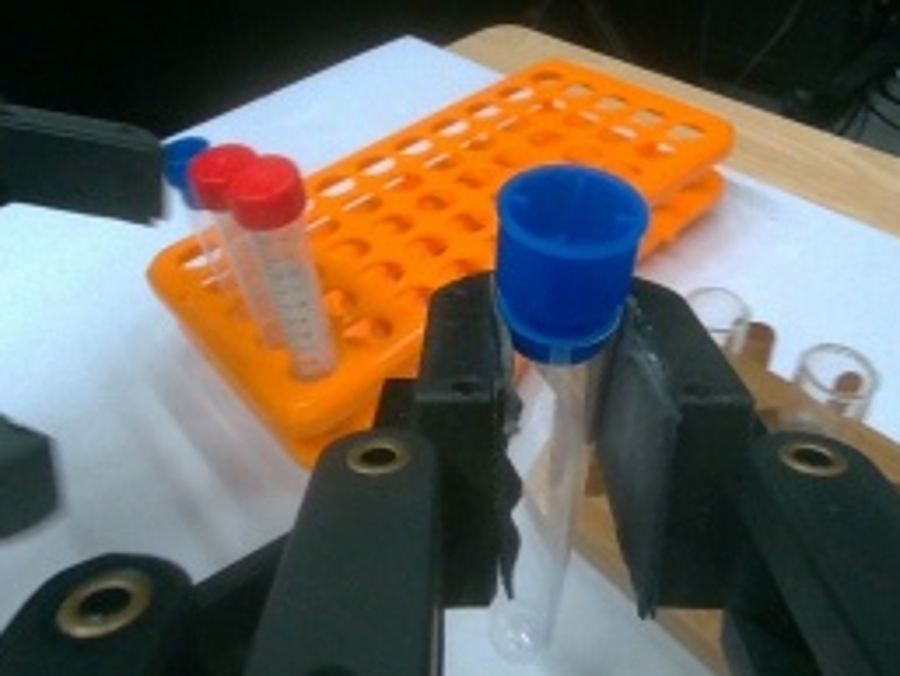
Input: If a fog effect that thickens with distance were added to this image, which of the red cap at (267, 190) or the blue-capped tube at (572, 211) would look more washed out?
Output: the red cap
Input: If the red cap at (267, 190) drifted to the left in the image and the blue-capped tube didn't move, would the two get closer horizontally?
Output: no
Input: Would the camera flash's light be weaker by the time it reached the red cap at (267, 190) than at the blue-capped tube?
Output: yes
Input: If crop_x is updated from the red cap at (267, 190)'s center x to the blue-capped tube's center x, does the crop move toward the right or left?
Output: right
